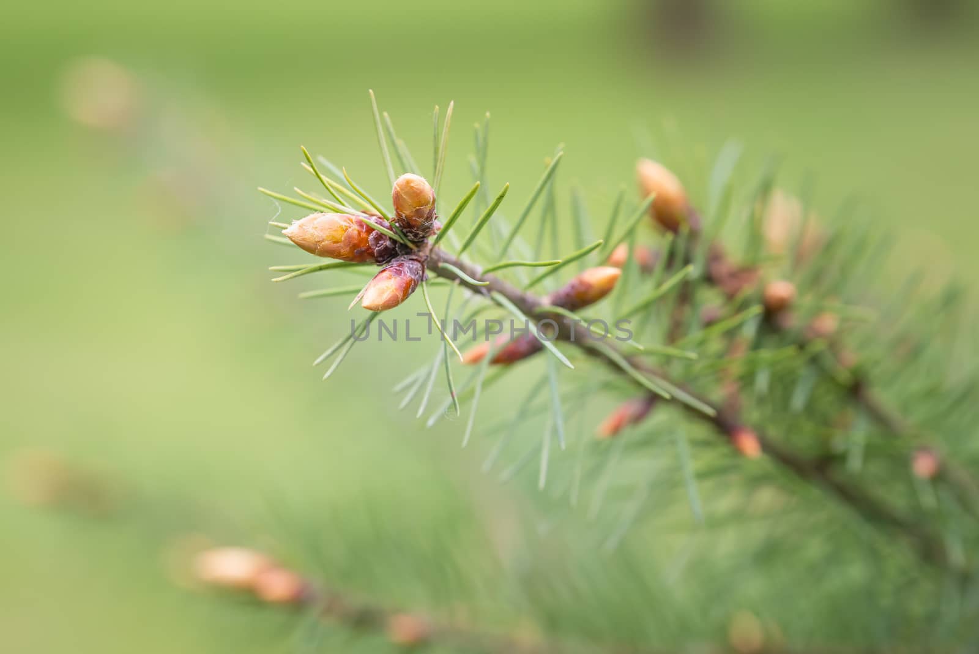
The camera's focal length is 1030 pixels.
the small side bud located at (x=335, y=237) how wide
Answer: 7 mm.
How distant is the pine needle located at (x=530, y=204) from the small side bud located at (x=335, y=237)?
Answer: 33 mm.
camera to the small side bud located at (x=335, y=237) distance pls
Answer: 150 mm.
Give the true size of the small side bud located at (x=335, y=237) along its longest axis.
Answer: 14 mm.
the depth at the pine needle located at (x=530, y=204)?
Answer: 163 mm.
